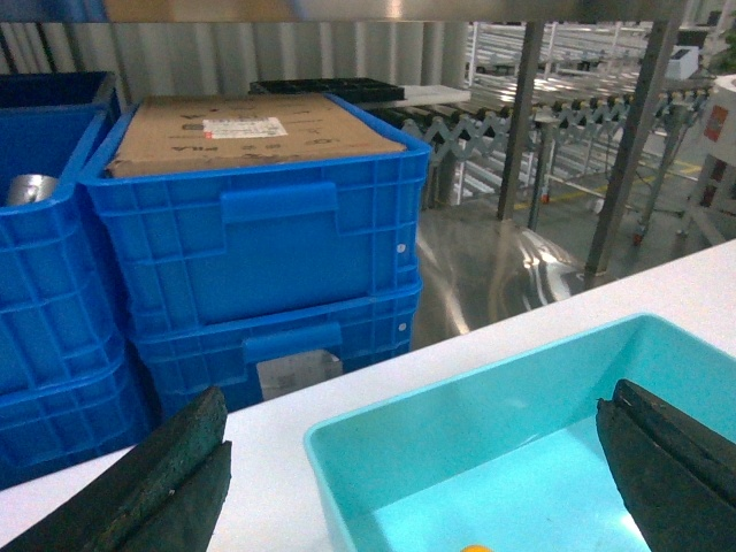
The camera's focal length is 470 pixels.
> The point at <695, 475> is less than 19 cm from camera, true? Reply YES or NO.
YES.
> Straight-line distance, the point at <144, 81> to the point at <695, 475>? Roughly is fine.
That's roughly 191 cm.
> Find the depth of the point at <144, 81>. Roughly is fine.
The camera is 161 cm from the point at <144, 81>.
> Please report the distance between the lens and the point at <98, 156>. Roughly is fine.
Roughly 44 cm.
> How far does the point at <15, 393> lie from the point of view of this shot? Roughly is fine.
Maybe 39 cm.
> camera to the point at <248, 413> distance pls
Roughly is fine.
It's about 44 cm away.
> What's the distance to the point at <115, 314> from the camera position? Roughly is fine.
The depth is 44 cm.
